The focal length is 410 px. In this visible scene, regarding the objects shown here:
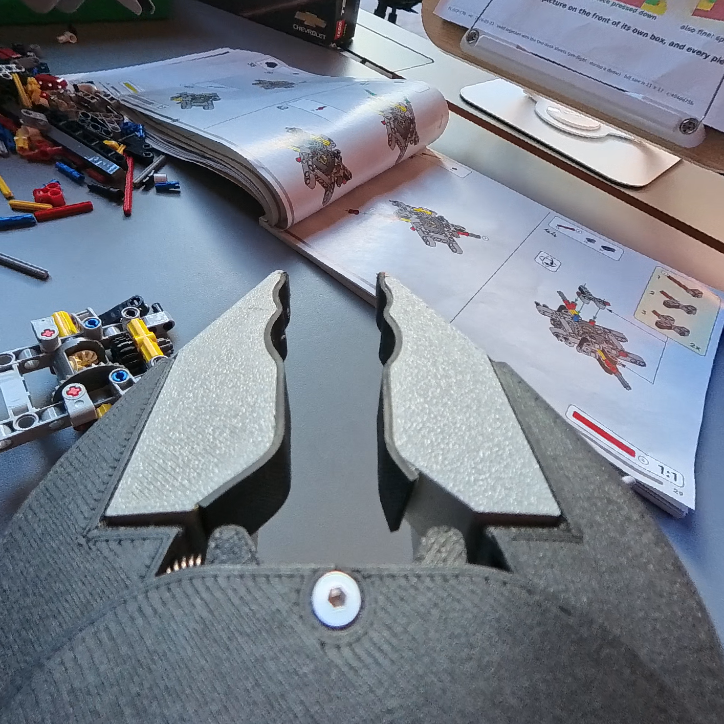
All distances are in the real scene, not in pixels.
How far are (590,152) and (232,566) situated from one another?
1.668ft

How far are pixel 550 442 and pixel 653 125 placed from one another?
0.368 meters

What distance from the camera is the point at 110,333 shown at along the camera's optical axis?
0.178 metres

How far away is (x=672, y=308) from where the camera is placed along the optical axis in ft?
0.950

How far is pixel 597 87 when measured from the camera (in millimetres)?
324

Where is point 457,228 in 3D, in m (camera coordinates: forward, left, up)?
(0.292, -0.067, 0.097)

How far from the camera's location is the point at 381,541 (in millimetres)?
171

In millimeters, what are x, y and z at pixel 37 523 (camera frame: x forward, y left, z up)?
(61, 49, -24)

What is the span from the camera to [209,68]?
1.233 feet

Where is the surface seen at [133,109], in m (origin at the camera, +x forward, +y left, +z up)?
(0.293, 0.182, 0.201)

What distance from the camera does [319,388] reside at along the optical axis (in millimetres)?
203

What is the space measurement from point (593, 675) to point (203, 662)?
4.2 cm

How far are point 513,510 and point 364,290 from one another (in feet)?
0.600

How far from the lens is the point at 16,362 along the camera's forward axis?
0.154 m

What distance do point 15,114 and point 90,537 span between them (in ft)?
1.140

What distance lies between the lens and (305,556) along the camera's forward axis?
0.162m

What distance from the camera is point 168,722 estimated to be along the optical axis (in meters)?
0.044
